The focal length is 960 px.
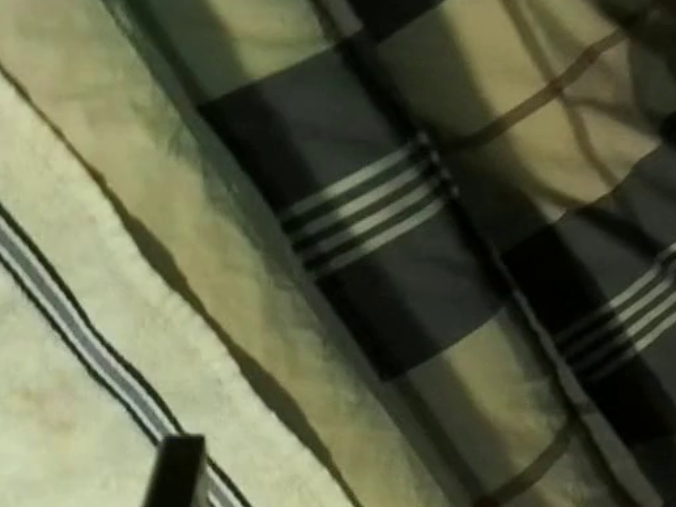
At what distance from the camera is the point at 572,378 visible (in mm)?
519

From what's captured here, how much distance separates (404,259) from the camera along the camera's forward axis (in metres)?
0.477

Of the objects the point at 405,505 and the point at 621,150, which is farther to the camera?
the point at 621,150

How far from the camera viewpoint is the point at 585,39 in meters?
0.619

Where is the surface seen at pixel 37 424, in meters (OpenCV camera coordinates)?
(-0.133, 0.075, 0.412)

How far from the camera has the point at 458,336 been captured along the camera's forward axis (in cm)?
48.2

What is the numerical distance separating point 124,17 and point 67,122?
0.048 meters

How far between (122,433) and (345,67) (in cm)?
20.8

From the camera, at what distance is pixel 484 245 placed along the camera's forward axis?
50.7 centimetres

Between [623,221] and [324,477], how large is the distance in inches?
12.22

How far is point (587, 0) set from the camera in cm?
62.1

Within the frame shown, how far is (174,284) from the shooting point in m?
0.389

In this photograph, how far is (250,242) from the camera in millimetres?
397

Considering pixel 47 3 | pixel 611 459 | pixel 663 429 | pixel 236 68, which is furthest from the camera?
pixel 663 429

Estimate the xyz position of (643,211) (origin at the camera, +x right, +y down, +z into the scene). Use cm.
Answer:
(19.3, -2.6, 62.6)

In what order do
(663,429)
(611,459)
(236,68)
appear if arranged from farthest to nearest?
(663,429)
(611,459)
(236,68)

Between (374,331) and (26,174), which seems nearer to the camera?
(26,174)

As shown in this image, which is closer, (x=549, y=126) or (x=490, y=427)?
(x=490, y=427)

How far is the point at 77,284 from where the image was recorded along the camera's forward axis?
0.391 m

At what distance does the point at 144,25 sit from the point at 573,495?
0.315 meters

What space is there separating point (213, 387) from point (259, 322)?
33 mm

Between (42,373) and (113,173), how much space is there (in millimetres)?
92

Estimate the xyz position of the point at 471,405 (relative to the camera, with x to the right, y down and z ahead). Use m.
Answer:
(0.067, 0.077, 0.481)
